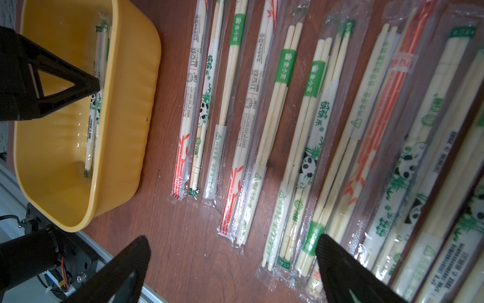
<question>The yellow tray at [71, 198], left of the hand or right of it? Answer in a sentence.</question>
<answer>With the gripper as reference, the yellow tray sits to the left.</answer>
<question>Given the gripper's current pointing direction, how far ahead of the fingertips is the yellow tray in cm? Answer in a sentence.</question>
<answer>In the pointing direction, the distance still to close between the jaws and the yellow tray is 10.9 centimetres.</answer>
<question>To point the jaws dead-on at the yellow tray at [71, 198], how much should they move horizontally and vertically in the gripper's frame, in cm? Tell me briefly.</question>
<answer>Move 21.9 centimetres to the left and 6.5 centimetres down.</answer>
